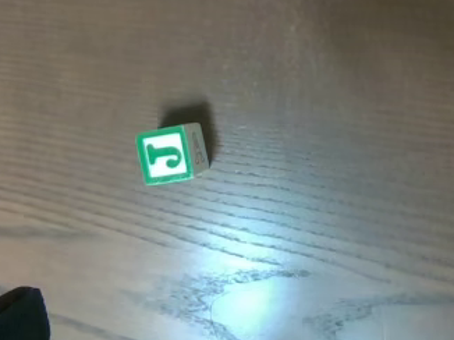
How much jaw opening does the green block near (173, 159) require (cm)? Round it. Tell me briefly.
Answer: Roughly 4 centimeters.
